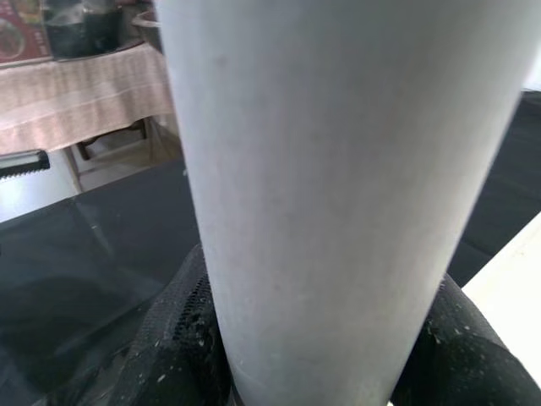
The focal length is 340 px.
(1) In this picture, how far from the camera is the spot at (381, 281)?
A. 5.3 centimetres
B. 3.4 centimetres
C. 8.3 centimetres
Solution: A
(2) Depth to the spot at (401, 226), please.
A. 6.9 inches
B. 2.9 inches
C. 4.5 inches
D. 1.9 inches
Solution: D
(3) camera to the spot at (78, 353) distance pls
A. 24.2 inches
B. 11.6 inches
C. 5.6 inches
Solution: B
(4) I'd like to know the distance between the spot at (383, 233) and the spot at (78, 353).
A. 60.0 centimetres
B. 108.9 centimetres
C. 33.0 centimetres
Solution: C
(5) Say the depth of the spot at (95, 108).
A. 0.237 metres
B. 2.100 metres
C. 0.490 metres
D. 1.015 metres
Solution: D
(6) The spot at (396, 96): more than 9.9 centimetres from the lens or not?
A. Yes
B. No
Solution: B
